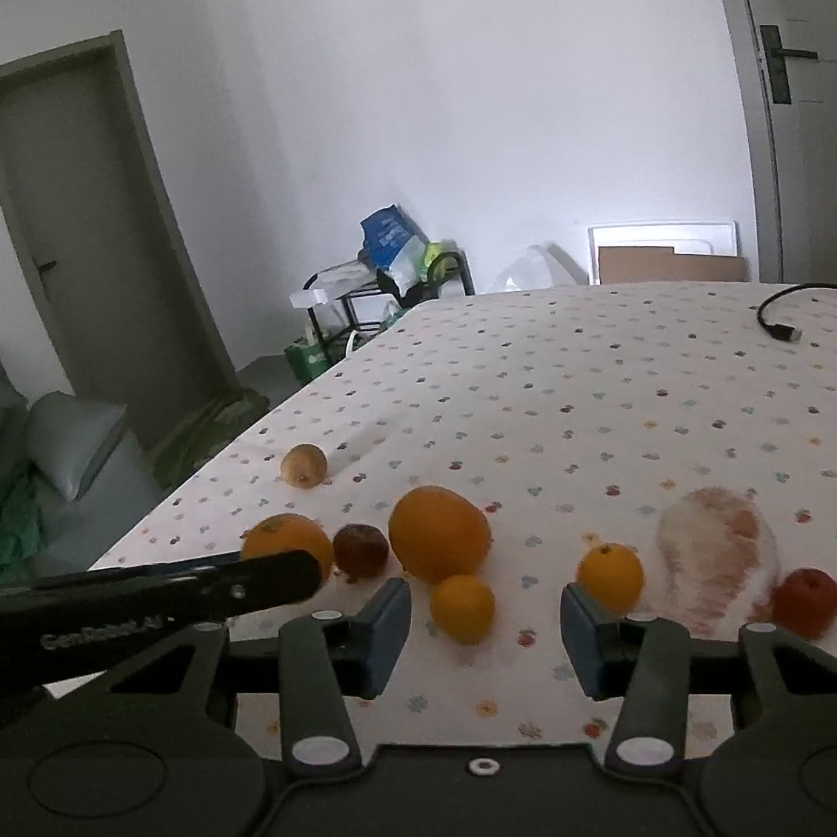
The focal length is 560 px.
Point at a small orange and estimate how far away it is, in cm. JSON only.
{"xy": [609, 570], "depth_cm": 18.9}
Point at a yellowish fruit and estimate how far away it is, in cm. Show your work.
Location: (441, 537)
Opposite edges: (393, 511), (483, 562)
Size in the image = sqrt((483 - 393)^2 + (562 - 511)^2) = 103 px
Actual size: about 4.1 cm
Distance = focal length * actual size / size in the image = 560 * 4.1 / 103 = 22.3 cm
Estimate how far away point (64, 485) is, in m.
1.236
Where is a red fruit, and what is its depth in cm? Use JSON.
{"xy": [807, 600], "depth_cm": 15.6}
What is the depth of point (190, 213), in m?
2.299
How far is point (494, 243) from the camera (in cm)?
181.1
